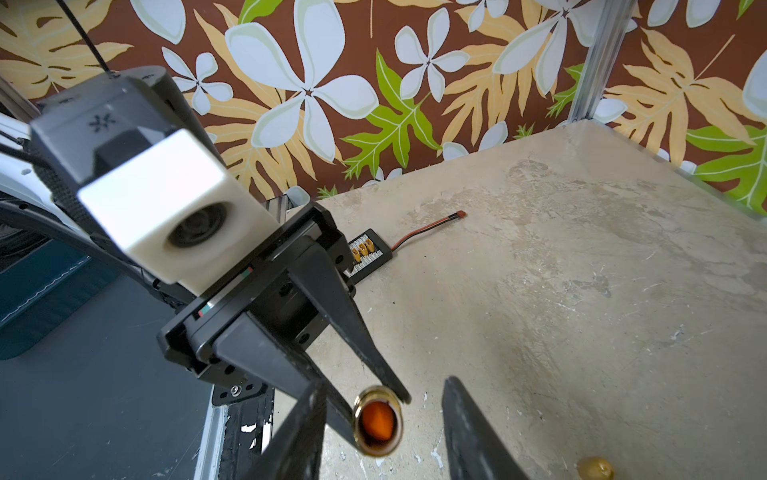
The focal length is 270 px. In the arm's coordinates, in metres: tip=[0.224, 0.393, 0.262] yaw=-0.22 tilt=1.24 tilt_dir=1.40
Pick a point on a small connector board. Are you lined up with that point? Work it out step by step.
Small connector board: pixel (370, 253)
Where the gripper would land if lowered straight down: (387, 402)
Offset right in the image: about -0.061 m
Offset up in the image: about 0.273 m
Image right, in the arm's axes = (cos(yaw), sin(yaw)) = (cos(-0.22), sin(-0.22)) = (0.976, -0.218)
Image up, in the arm's axes = (-sin(yaw), cos(yaw)) = (0.218, 0.976)
Move = offset right * image right + offset up * image up = -0.061 * (0.976, -0.218) + 0.273 * (0.218, 0.976) = (0.000, 0.280) m
Goal = tip + move = (0.224, 0.393) + (0.000, 0.280) = (0.224, 0.673) m
Length of the move = sqrt(0.000^2 + 0.280^2) = 0.280 m
Lined up (within 0.02 m)? 0.280 >= 0.02, so no
